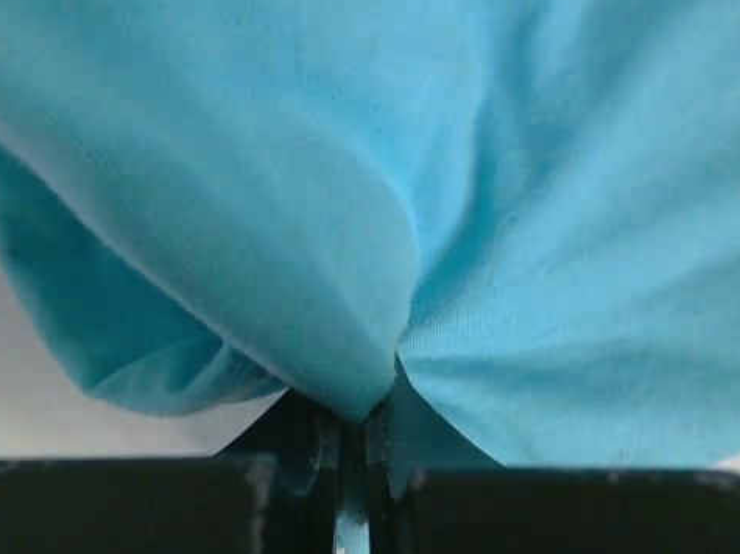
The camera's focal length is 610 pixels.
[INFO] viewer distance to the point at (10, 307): 15.4 centimetres
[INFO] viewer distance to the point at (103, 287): 14.4 centimetres
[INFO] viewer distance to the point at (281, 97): 12.4 centimetres
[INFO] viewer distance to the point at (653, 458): 19.7 centimetres
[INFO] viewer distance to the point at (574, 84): 14.3 centimetres
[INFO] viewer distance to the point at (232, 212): 12.0 centimetres
